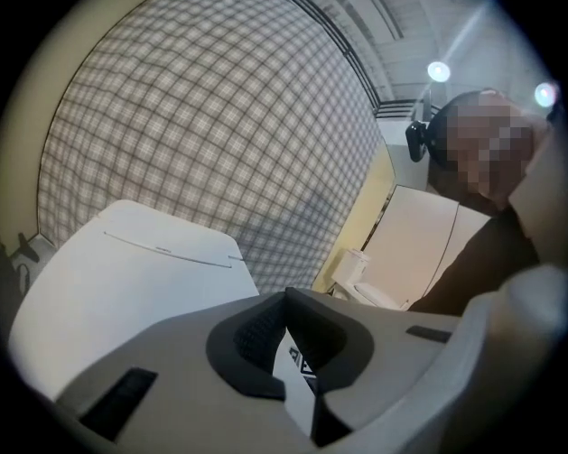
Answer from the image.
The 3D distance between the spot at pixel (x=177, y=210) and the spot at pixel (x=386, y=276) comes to 2.012 m.
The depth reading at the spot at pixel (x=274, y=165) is 0.588 m.
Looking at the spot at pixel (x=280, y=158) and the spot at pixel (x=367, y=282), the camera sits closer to the spot at pixel (x=280, y=158).
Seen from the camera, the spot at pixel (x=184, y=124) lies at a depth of 0.346 m.
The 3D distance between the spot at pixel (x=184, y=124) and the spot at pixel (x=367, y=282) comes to 2.097 m.
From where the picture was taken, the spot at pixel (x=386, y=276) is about 1.374 m away.
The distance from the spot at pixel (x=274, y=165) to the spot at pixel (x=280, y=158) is 0.047 m.
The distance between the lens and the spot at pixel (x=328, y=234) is 1.028 m.
